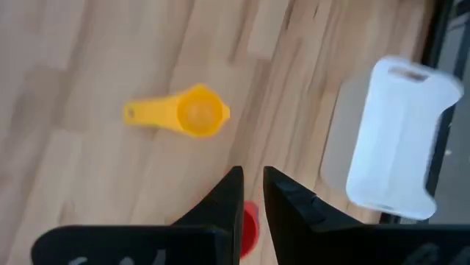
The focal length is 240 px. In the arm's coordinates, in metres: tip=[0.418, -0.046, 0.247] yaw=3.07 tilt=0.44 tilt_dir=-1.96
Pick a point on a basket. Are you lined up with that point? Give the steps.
Basket: pixel (396, 140)
Going straight down, the gripper lands at: (216, 157)
Offset right in the image ≈ 0.301 m
Offset up in the image ≈ 0.027 m
Image right, in the arm's axes = (cos(yaw), sin(yaw)) = (cos(3.07), sin(3.07)) = (-0.997, 0.072)
Image up, in the arm's axes = (-sin(yaw), cos(yaw)) = (-0.072, -0.997)
Move = offset right × image right + offset up × image up = 0.301 × (-0.997, 0.072) + 0.027 × (-0.072, -0.997) = (-0.302, -0.005) m
Target = tip + move = (0.418, -0.046) + (-0.302, -0.005) = (0.116, -0.051) m
Distance to move = √((-0.302)² + (-0.005)²) = 0.302 m
Lined up (within 0.02 m)? 0.302 ≥ 0.02, so no
